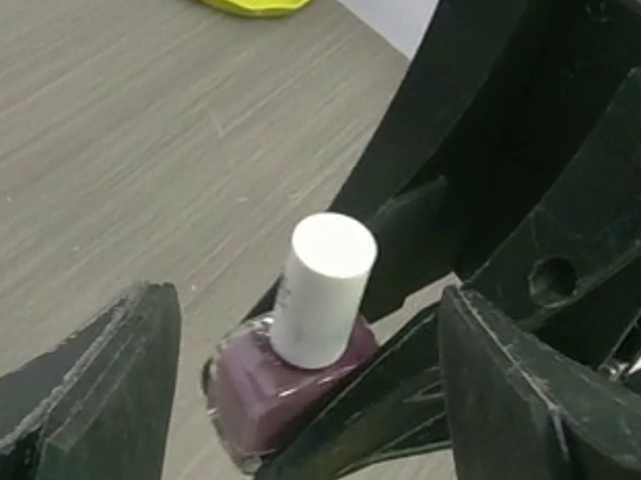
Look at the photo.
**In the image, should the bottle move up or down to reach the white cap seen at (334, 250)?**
Up

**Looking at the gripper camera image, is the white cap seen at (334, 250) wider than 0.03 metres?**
Nope

